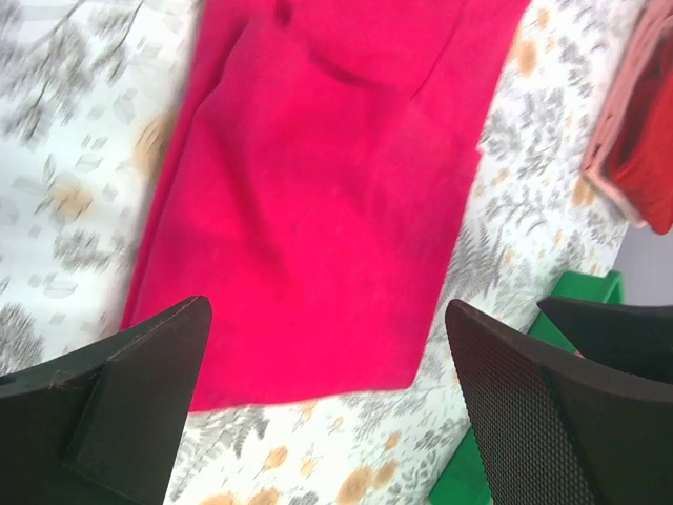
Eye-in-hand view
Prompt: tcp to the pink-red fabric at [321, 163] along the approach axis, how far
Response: 4.1 inches

